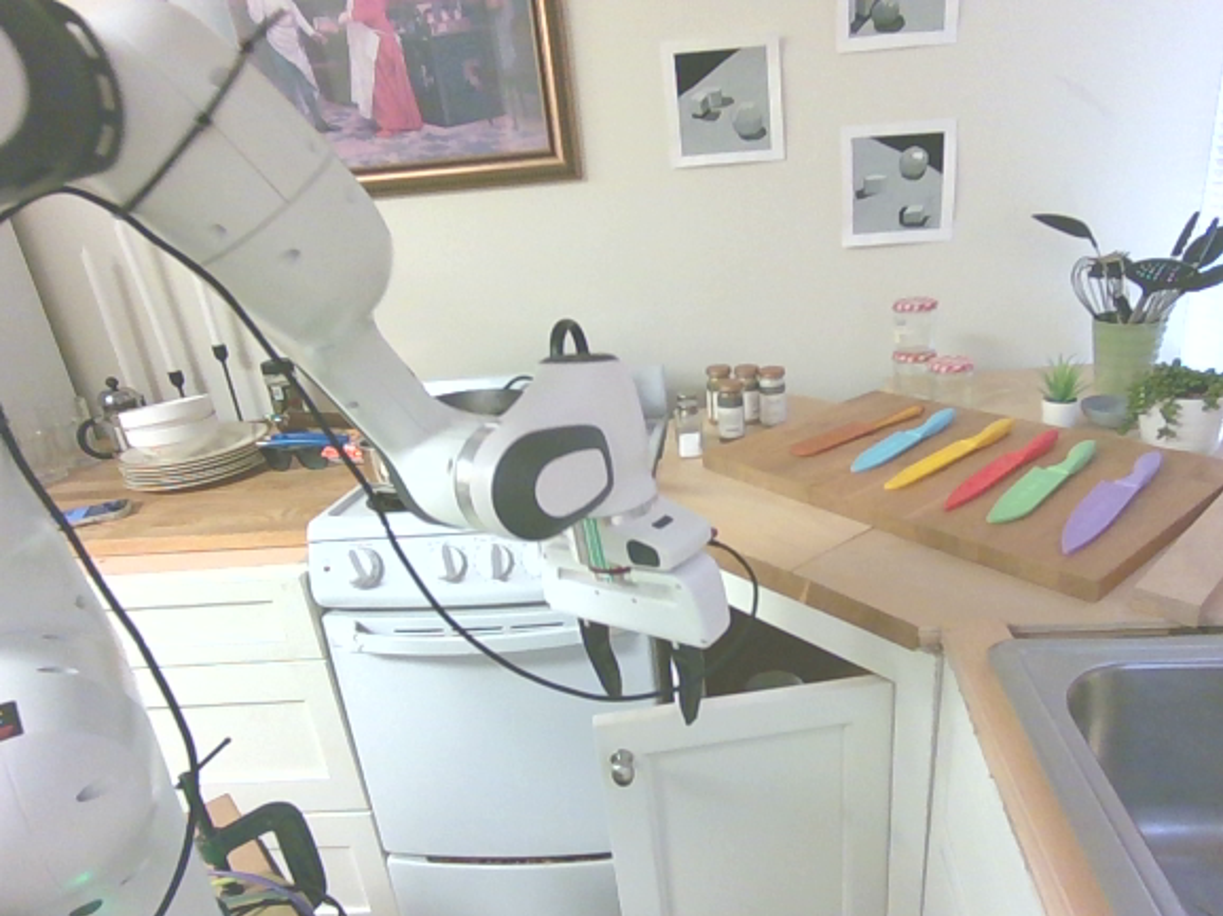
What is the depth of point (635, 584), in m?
0.738
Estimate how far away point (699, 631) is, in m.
0.705
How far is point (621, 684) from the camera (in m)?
0.838
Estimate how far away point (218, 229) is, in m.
0.443
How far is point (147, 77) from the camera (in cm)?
40.4
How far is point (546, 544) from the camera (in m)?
0.791
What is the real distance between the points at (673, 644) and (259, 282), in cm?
43.9
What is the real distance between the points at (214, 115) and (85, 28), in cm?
6.2
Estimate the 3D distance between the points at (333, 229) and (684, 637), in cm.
42.3
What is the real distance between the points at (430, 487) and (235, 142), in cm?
29.0
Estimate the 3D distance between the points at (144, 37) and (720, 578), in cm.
51.8
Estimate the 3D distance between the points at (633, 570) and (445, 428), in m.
0.194
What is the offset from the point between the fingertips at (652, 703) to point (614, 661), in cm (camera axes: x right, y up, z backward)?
-3.8, 4.0, -1.0
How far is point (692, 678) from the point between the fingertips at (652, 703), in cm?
6.8
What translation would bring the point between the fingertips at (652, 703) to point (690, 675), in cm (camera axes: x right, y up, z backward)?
3.7, 3.7, 4.8
